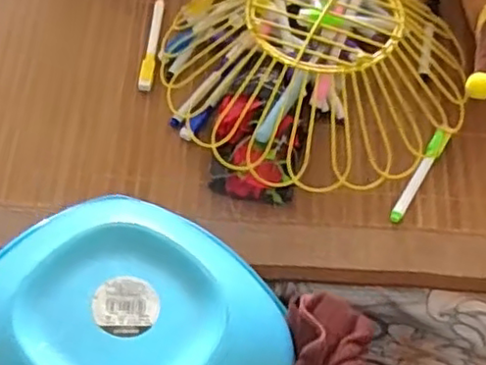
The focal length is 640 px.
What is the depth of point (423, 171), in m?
0.565
